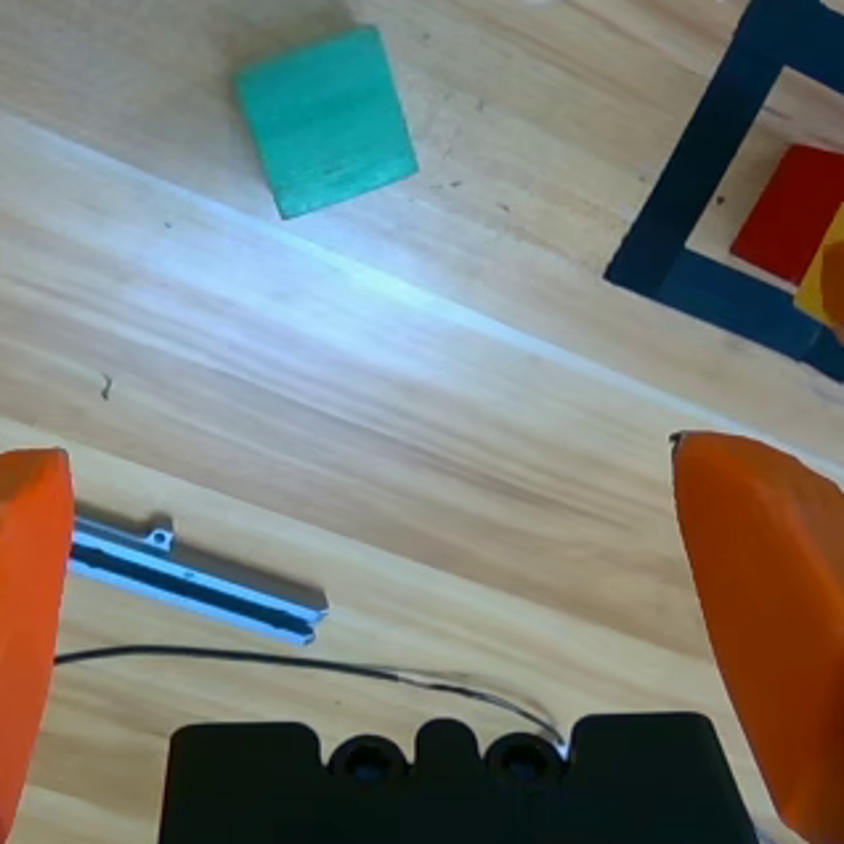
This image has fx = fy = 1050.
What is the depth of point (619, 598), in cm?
39.4
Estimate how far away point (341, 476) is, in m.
0.36
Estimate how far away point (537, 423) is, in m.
0.36
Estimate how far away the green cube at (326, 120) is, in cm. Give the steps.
Actual size ~ 4.0 cm
Opposite edges: (303, 50), (352, 196)
Size in pixels = sqrt((352 - 303)**2 + (196 - 50)**2) = 154 px
Depth = focal length * actual size / size in pixels = 1050 * 4.0 / 154 = 27.3 cm
